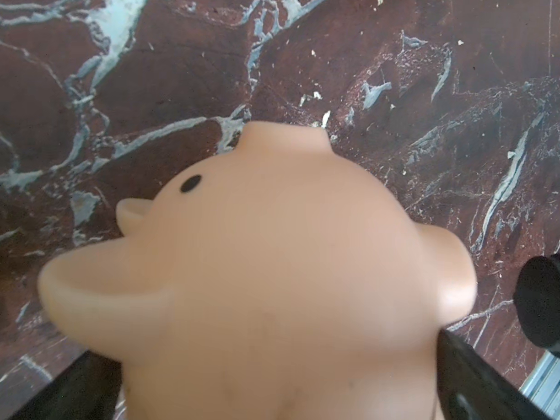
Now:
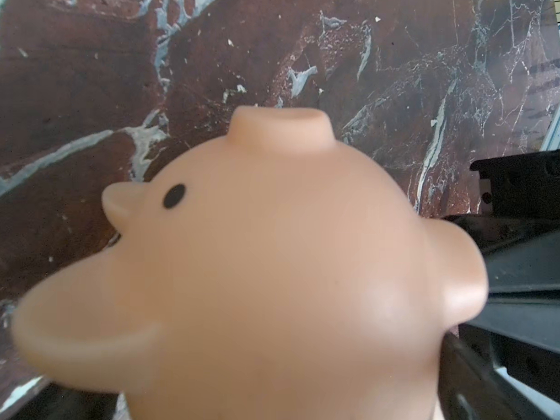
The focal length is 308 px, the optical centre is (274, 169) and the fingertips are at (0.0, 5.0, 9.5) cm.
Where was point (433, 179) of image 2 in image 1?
[503, 213]
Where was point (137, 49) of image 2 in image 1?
[235, 52]
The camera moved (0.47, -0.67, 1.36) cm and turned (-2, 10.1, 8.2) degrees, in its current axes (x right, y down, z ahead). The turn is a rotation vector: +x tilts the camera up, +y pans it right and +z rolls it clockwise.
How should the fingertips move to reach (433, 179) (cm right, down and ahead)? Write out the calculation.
Match in image 1: (503, 213)
Lens distortion: small
Without the rotation = (503, 213) rotated by (2, -10.1, -8.2) degrees = (430, 172)
Disparity in y = 172 − 179 = -7 px, too small to triangulate
Depth by eye ≈ 27.1 cm
Right of the camera = (x − centre x) × depth ÷ focal length = (433 − 274) × 27.1 ÷ 308 = 14.0 cm
Down from the camera = (y − centre y) × depth ÷ focal length = (179 − 169) × 27.1 ÷ 308 = 0.9 cm
From the fingertips = (right, down, depth) − fingertips = (14.0, 0.9, 27.1) − (0.0, 5.0, 9.5) = (14.0, -4.1, 17.6) cm
If I closed now, would that point be between the fingertips? no
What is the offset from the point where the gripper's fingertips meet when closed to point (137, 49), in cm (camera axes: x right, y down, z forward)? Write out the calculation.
Match in image 1: (235, 52)
Lens distortion: small, but non-square pixels can throw off triangulation
Depth by eye ≈ 13.1 cm
Right of the camera ≈ -5.9 cm
Down from the camera ≈ -4.8 cm
From the fingertips = (right, down, depth) − fingertips = (-5.9, -4.8, 13.1) − (0.0, 5.0, 9.5) = (-5.9, -9.8, 3.6) cm
If I closed now, would that point be between the fingertips? no
